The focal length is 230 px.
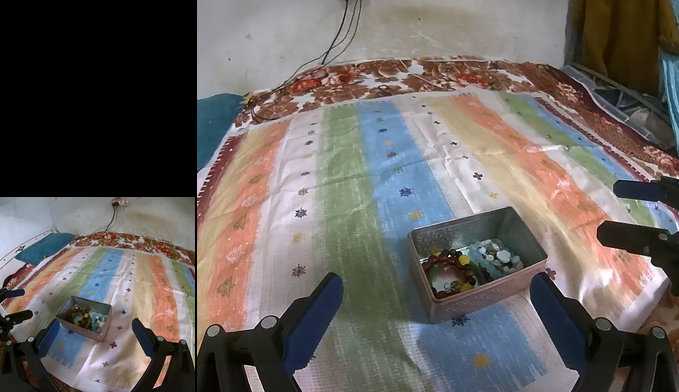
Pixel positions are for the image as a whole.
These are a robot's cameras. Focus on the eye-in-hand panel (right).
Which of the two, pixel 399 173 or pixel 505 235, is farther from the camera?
pixel 399 173

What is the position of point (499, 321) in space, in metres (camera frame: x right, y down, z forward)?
(0.073, 0.144, 0.232)

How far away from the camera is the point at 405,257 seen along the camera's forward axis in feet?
0.98

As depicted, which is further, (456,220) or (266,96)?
(266,96)

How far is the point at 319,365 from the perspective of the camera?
0.17 m

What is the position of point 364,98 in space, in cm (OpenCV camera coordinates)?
(-24.7, -33.5, 71.4)

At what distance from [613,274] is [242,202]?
69.0cm

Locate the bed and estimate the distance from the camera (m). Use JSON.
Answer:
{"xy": [552, 79], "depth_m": 0.983}

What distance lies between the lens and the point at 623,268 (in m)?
0.29

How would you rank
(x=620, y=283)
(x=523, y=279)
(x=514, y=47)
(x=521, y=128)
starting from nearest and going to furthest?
(x=523, y=279)
(x=620, y=283)
(x=521, y=128)
(x=514, y=47)

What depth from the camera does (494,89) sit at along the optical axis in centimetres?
85.6

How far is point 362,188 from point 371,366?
0.958ft

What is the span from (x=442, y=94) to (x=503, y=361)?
2.606ft

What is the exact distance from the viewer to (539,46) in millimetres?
1014

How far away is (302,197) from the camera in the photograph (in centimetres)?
36.7

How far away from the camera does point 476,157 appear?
479 millimetres

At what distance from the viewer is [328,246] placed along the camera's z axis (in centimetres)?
29.6

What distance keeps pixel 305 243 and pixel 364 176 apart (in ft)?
0.57

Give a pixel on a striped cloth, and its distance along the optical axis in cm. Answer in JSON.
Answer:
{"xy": [357, 196], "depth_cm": 38.0}
